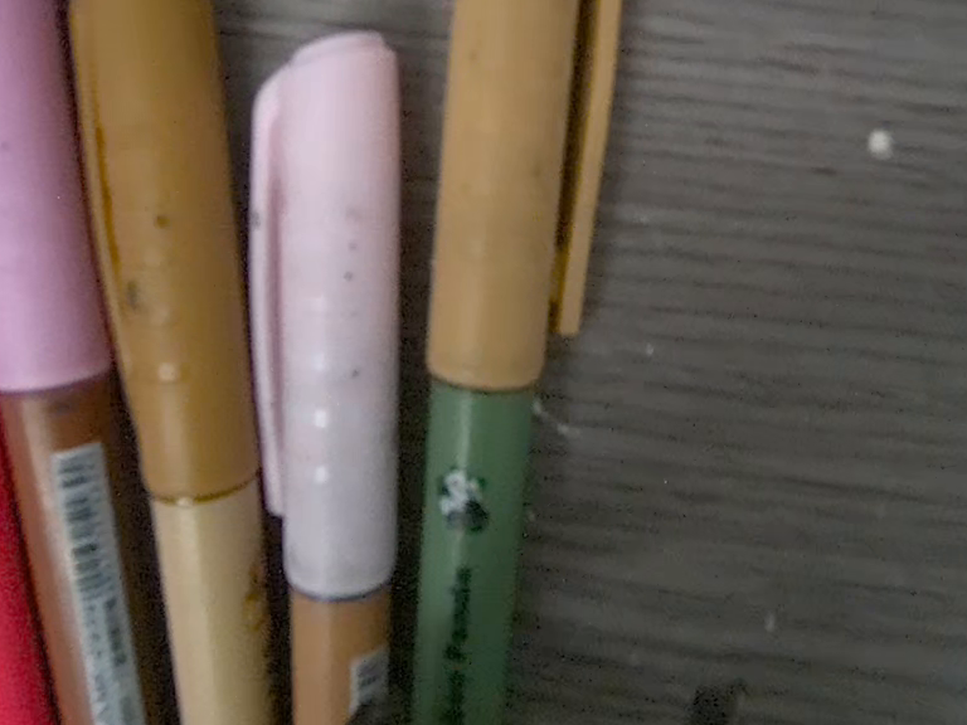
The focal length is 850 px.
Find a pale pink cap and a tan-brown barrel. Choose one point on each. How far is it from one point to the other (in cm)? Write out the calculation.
Pale pink cap: at (331, 310), depth: about 9.0 cm
Tan-brown barrel: at (331, 676), depth: about 9.8 cm
Difference in the image plane: about 4.0 cm
Depth difference = 9.8 - 9.0 = 0.8 cm
Total distance = sqrt(difference in the image plane^2 + depth difference^2) = sqrt(4.0^2 + 0.8^2) = 4.1 cm
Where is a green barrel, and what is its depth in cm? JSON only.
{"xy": [469, 480], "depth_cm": 9.3}
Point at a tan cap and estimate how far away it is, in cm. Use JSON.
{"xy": [514, 88], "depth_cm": 8.7}
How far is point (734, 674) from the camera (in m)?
0.11
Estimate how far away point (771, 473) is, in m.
0.10
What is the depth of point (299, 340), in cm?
9.1
